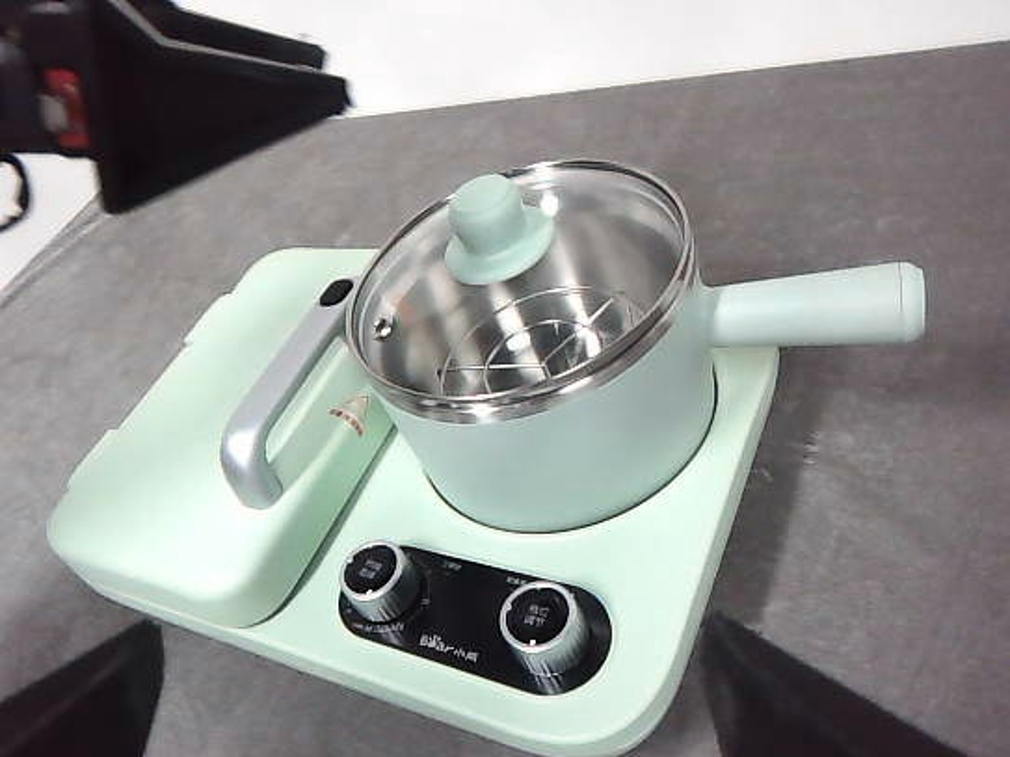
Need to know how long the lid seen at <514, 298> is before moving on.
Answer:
About 154 mm.
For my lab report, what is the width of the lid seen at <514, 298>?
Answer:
About 98 mm.
